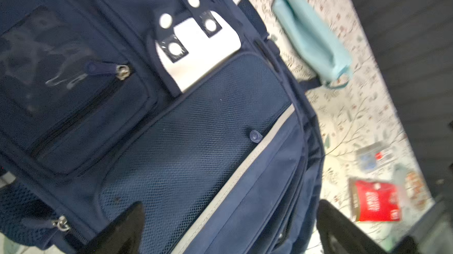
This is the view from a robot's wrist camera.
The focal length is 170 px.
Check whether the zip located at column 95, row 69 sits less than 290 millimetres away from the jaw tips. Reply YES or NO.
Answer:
YES
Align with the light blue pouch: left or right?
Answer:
right
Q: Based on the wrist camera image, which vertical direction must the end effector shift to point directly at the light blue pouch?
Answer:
up
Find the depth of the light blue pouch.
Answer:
380 millimetres
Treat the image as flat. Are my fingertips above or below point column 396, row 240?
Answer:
above
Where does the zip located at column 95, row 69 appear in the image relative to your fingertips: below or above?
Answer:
above
